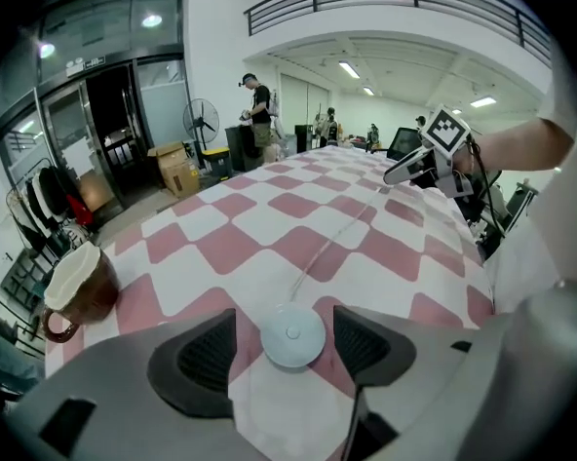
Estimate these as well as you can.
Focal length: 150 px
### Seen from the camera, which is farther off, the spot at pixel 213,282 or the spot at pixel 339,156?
spot at pixel 339,156

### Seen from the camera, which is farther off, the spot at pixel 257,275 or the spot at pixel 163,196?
spot at pixel 163,196

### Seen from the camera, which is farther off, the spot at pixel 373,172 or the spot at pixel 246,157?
spot at pixel 246,157

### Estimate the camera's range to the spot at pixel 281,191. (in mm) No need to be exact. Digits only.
305

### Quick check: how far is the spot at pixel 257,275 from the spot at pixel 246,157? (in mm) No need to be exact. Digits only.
2966

